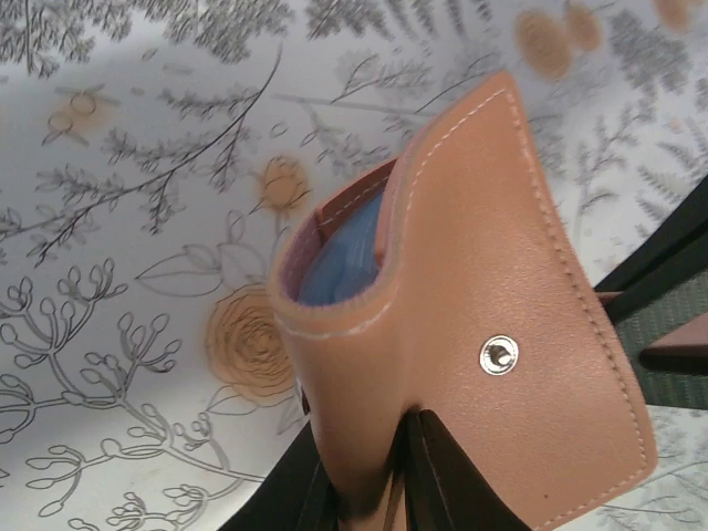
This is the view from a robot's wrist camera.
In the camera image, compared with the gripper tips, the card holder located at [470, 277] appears higher.
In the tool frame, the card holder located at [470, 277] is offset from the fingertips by 0.7 inches to the right, 1.1 inches up and 0.6 inches forward.
